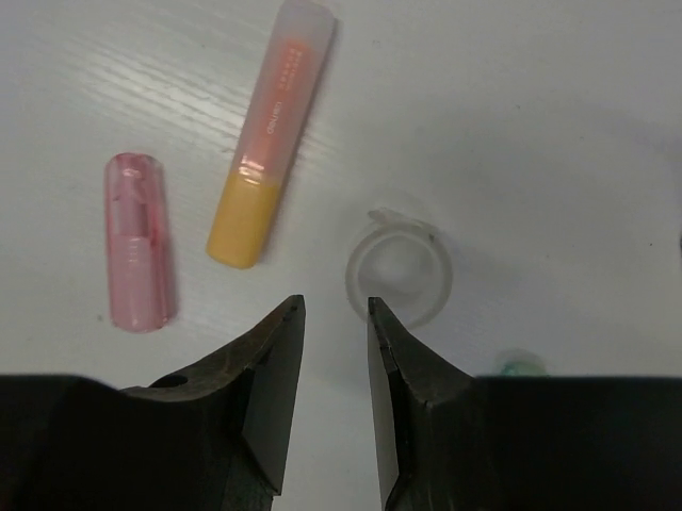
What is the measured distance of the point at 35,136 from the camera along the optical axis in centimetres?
18.8

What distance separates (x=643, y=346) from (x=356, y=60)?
20.5 centimetres

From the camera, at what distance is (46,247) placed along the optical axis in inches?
7.88

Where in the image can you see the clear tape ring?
(356, 280)

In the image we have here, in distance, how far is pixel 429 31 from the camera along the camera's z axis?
180 millimetres

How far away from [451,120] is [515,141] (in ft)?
0.10

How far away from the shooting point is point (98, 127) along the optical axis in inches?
7.36

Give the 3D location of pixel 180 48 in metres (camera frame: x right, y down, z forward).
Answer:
(-0.074, -0.089, 0.180)

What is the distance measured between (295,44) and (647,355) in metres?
0.23

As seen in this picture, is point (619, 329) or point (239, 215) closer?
point (239, 215)

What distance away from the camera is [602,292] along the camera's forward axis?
209 mm

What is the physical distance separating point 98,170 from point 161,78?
0.05 metres

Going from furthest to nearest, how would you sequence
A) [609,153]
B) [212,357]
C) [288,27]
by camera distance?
[609,153] > [288,27] > [212,357]

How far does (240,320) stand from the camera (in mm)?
211

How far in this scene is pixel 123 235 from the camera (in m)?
0.19

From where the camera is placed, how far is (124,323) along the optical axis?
0.20 m

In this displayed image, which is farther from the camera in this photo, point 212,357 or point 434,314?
point 434,314

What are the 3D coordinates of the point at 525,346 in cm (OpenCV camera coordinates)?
(9.1, 4.9, 21.6)
